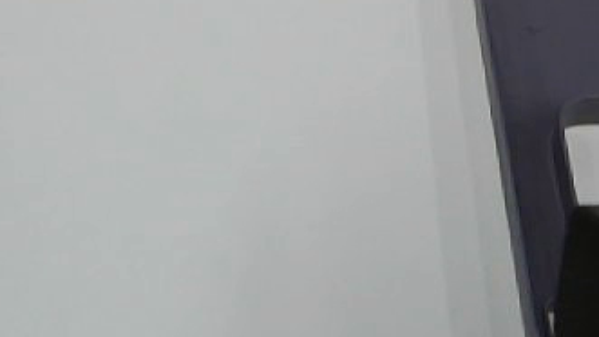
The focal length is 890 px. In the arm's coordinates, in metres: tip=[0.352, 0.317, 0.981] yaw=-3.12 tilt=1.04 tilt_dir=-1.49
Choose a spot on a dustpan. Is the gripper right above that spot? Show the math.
Dustpan: pixel (569, 29)
Where the gripper would land: below the image
Gap right in the image: about 0.154 m
Gap up in the image: about 0.257 m
Image right, in the arm's axes = (cos(yaw), sin(yaw)) = (cos(-3.12), sin(-3.12)) = (-1.000, -0.022)
Image up, in the arm's axes = (-sin(yaw), cos(yaw)) = (0.022, -1.000)
Move = gap right * image right + gap up * image up = 0.154 * (-1.000, -0.022) + 0.257 * (0.022, -1.000) = (-0.148, -0.260) m
New position = tip + move = (0.352, 0.317) + (-0.148, -0.260) = (0.204, 0.057) m
Distance to move = sqrt((-0.148)^2 + (-0.260)^2) = 0.299 m
Lined up (within 0.02 m)? 0.299 >= 0.02, so no
